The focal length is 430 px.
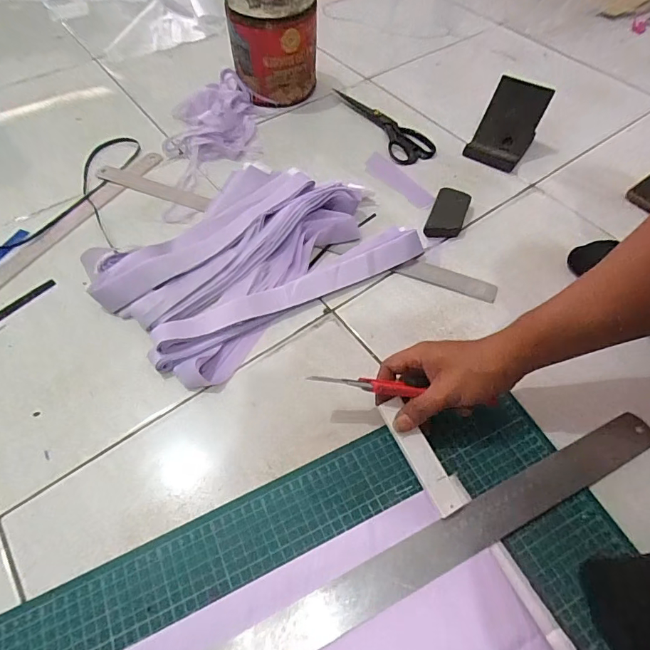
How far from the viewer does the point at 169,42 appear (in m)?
0.906

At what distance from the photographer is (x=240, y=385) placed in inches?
19.08

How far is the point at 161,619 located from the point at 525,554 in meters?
0.323

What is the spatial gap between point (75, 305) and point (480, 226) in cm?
55.7

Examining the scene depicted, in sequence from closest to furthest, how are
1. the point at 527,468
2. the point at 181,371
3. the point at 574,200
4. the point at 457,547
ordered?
1. the point at 457,547
2. the point at 527,468
3. the point at 181,371
4. the point at 574,200

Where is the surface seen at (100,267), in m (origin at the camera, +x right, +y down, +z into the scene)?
(-0.275, -0.071, 0.525)

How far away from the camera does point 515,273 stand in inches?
22.38

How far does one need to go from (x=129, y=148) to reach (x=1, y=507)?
0.547m

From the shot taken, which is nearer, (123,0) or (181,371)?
(181,371)

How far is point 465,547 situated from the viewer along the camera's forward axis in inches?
15.21

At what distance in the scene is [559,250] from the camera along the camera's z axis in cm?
58.9

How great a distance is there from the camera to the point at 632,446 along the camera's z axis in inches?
17.55

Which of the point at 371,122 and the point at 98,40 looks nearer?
the point at 371,122

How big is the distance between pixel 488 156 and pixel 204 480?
638mm

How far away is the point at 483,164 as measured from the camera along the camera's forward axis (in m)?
0.693

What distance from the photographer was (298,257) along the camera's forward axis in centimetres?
57.1

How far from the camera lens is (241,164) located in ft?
2.245

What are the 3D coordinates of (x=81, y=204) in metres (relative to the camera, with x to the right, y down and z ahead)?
(-0.354, -0.175, 0.625)

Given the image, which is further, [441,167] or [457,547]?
[441,167]

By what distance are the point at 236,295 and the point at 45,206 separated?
0.354 m

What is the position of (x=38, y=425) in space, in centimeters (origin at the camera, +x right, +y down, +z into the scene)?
(-30.3, 10.6, 45.3)

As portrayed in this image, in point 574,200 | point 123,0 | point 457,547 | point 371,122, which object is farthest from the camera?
point 123,0

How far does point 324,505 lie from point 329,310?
232 millimetres
